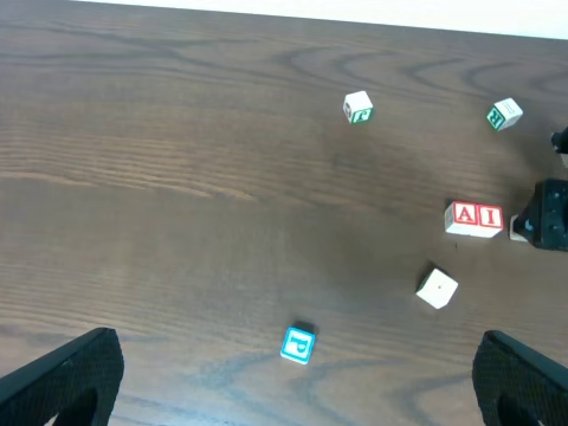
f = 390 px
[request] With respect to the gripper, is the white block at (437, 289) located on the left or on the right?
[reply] Right
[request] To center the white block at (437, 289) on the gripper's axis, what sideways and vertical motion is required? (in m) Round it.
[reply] Right 0.16 meters, then down 0.19 meters
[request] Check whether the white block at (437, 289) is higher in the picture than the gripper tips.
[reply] Yes
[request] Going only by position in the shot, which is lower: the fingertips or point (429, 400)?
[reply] Point (429, 400)
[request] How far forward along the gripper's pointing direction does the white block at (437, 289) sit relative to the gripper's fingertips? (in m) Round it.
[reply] 0.28 meters
